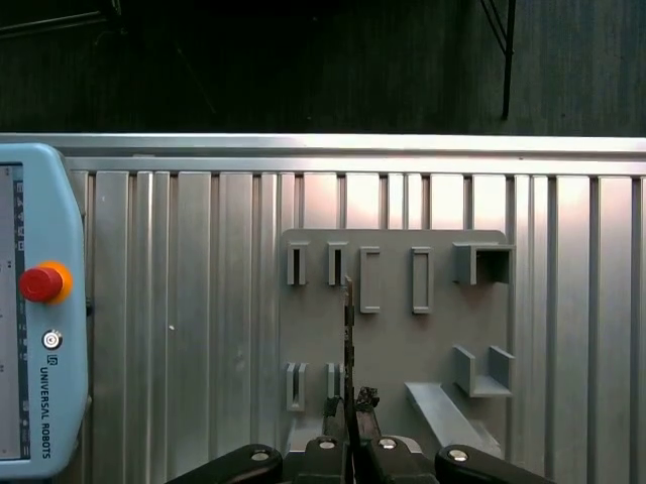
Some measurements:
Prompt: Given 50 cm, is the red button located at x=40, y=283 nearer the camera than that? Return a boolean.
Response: True

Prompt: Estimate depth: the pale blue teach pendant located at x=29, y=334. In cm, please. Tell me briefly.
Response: That's 34.2 cm.

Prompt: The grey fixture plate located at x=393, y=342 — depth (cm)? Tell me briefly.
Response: 36.6 cm.

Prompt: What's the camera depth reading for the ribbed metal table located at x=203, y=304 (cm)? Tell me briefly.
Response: About 37.4 cm from the camera.

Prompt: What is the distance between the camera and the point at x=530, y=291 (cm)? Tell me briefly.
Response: 37.2 cm, roughly.

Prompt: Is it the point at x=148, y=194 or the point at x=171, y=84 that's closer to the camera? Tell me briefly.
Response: It looks like the point at x=148, y=194 is nearer.

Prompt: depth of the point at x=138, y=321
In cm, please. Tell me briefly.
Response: Roughly 37.5 cm.

